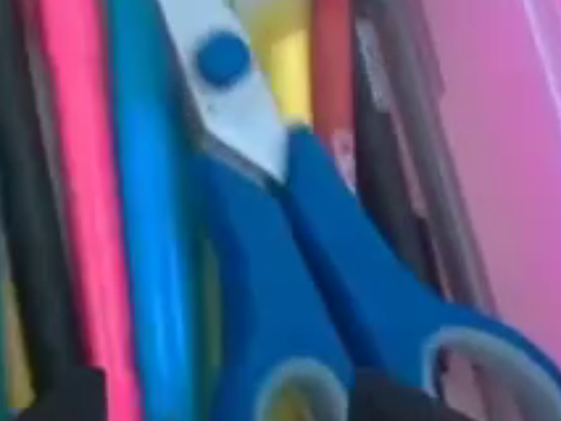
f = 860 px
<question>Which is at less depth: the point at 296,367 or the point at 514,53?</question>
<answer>point at 296,367</answer>
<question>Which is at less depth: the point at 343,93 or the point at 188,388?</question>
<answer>point at 188,388</answer>
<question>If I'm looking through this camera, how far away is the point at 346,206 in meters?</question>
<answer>0.157</answer>
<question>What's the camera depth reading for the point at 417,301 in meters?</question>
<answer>0.159</answer>
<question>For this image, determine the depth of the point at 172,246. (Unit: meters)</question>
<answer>0.154</answer>
